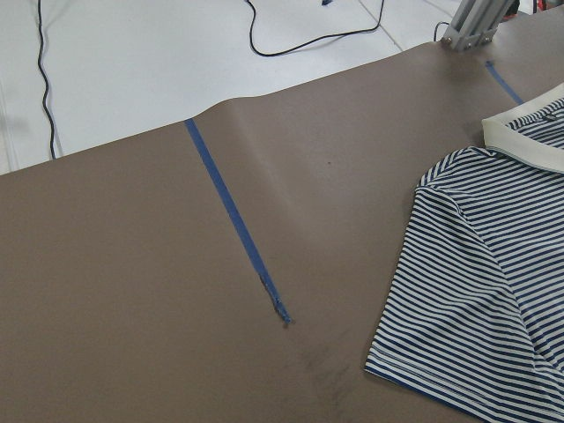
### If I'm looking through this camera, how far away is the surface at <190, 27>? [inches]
27.0 inches

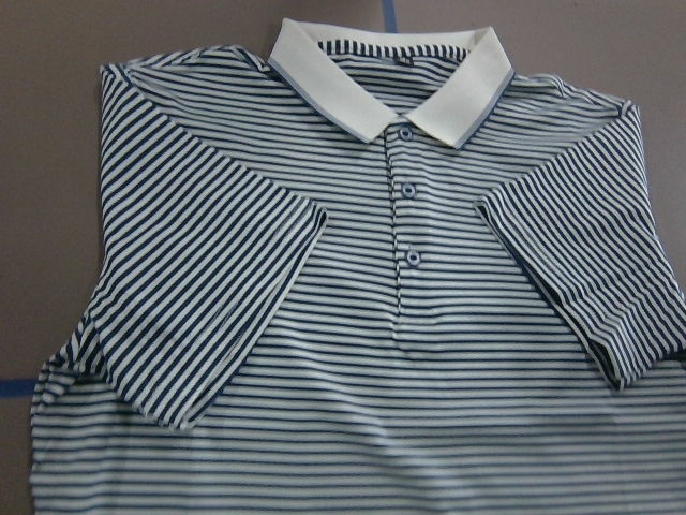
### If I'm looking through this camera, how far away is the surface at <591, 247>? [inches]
14.6 inches

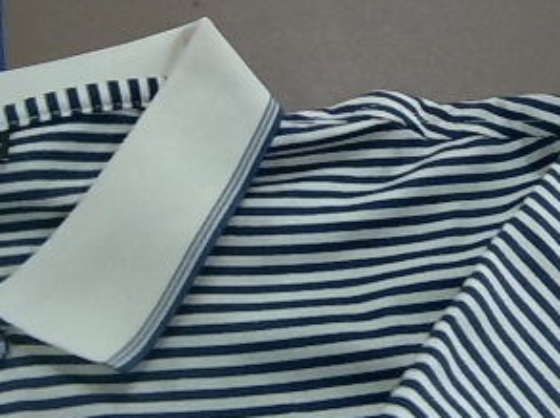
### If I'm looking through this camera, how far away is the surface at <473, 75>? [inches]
12.6 inches

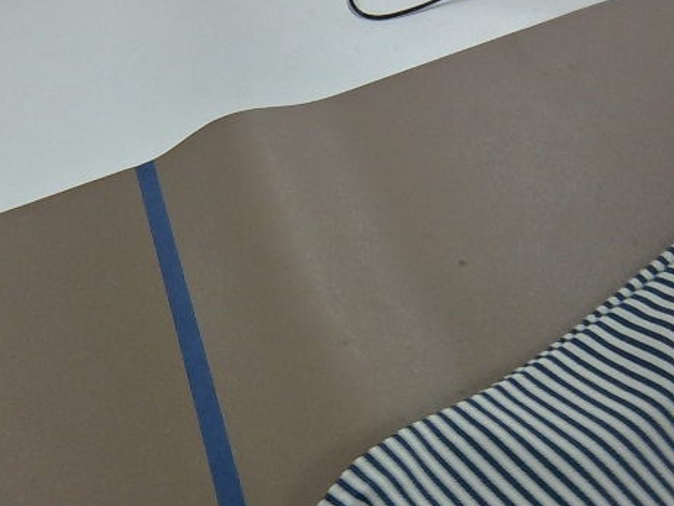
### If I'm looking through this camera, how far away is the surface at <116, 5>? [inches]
23.3 inches

